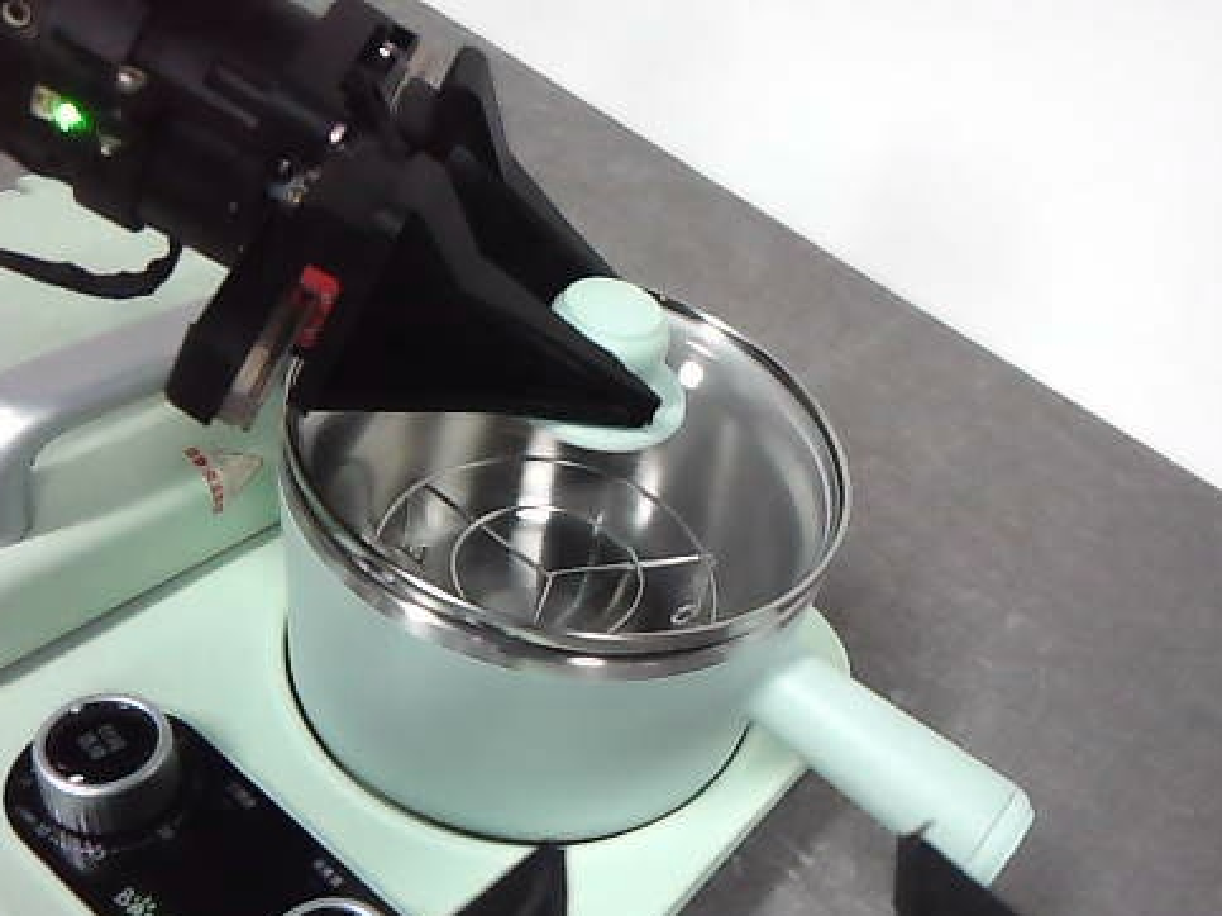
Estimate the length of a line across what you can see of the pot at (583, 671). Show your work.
Real size ~ 15.9 cm
Opposite edges: (641, 822), (685, 305)
Size in pixels = sqrt((685 - 641)**2 + (822 - 305)**2) = 519 px
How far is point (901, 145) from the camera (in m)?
0.67
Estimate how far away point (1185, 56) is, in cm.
56.2
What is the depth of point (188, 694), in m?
0.34
